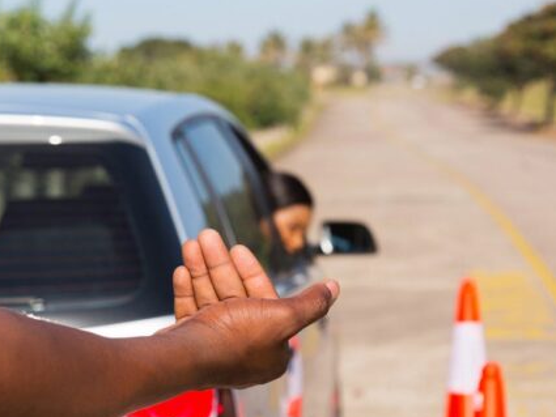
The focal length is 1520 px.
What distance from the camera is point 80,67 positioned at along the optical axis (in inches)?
800

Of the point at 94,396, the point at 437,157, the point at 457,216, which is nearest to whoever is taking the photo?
the point at 94,396

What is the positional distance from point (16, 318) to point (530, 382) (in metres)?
7.90

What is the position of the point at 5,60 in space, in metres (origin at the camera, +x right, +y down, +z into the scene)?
(-3.43, -1.86, 19.25)

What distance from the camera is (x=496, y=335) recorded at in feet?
35.2

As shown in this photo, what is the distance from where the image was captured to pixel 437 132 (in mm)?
63587

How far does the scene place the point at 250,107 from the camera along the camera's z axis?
5204 centimetres

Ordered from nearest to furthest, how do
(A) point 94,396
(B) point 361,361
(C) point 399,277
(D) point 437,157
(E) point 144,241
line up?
(A) point 94,396, (E) point 144,241, (B) point 361,361, (C) point 399,277, (D) point 437,157

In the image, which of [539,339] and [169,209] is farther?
[539,339]

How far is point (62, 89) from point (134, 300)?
1.12m

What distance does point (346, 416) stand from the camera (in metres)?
8.21

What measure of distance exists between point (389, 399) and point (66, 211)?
197 inches

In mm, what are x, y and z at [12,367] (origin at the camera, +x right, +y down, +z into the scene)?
(-226, 136, 1290)

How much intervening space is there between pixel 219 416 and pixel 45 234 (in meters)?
0.73

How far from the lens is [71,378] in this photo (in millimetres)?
1342

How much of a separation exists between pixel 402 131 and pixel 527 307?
53.1 meters

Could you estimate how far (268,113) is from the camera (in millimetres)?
55640

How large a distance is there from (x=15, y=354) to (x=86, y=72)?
64.5 ft

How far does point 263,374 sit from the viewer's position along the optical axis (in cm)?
154

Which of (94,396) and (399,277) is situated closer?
(94,396)

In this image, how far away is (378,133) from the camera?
2422 inches

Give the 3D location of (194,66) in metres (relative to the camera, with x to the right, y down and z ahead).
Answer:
(-2.65, -4.52, 48.42)

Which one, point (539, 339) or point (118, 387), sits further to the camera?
point (539, 339)
